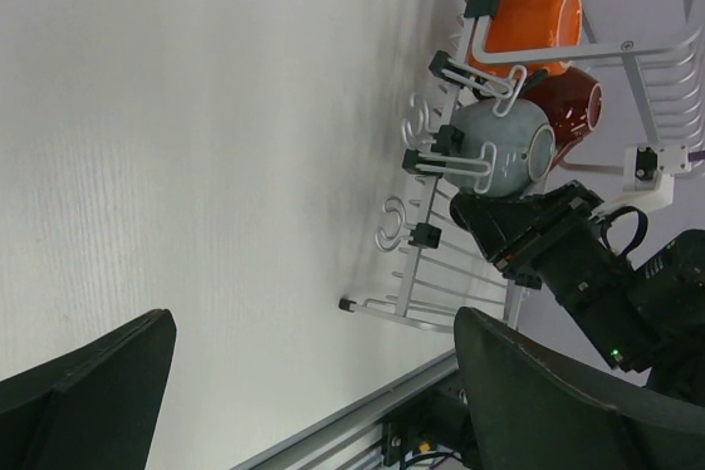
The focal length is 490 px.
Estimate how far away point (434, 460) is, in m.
0.706
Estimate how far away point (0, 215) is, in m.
0.261
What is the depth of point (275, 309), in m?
0.430
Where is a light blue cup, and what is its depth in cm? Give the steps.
Pixel: (522, 137)
Edge pixels: (494, 197), (505, 116)
Apparent size = √((505 - 494)² + (197 - 116)²) = 82 px
Actual size ≈ 7.4 cm
Depth = focal length · actual size / apparent size = 490 · 7.4 / 82 = 44.2 cm
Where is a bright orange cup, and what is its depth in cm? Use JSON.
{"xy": [538, 18], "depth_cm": 45.2}
